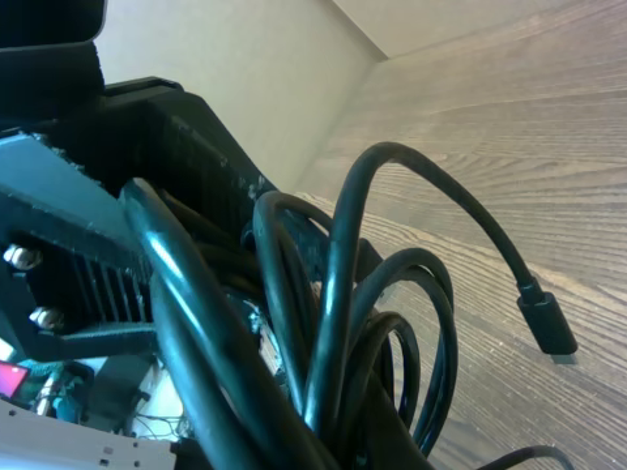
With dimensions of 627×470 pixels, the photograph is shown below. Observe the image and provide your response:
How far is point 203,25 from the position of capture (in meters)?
0.877

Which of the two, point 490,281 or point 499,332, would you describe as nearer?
point 499,332

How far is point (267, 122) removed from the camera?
0.971 meters

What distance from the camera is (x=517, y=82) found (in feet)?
1.852

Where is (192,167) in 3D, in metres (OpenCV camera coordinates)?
(-0.039, -0.022, 0.142)

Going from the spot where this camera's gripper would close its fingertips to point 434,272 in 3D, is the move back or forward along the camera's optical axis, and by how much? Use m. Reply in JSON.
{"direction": "forward", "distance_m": 0.024}

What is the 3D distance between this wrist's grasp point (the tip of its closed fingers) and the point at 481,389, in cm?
34.7

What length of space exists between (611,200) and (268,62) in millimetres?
763

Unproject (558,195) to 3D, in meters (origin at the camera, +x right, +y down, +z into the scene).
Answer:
(0.255, -0.041, 0.423)

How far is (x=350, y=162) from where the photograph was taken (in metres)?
0.859

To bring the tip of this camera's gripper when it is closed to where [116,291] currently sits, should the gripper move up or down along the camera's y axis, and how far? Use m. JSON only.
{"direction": "up", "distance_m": 0.020}

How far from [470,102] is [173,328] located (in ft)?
2.177

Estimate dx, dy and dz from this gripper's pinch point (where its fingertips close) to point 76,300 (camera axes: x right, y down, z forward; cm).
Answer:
(-7.2, -1.6, 2.7)

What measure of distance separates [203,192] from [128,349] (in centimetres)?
5.3

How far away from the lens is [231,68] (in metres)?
0.916

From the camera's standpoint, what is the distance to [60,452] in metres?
0.380

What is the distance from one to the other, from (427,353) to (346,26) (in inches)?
31.74

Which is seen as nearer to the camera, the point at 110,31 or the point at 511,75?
the point at 511,75

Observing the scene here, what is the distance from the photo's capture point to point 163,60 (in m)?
0.870

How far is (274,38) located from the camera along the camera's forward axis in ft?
3.053

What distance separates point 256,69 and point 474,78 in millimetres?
485

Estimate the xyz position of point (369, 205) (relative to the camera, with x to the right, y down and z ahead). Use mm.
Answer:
(95, -50, 716)

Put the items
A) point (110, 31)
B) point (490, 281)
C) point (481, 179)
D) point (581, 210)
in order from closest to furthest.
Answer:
point (581, 210) < point (490, 281) < point (481, 179) < point (110, 31)

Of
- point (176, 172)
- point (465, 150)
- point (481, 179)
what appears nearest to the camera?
point (176, 172)

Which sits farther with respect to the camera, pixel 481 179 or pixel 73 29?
pixel 481 179

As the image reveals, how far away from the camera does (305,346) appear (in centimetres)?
7.5

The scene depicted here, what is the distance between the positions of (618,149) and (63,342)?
47.0 centimetres
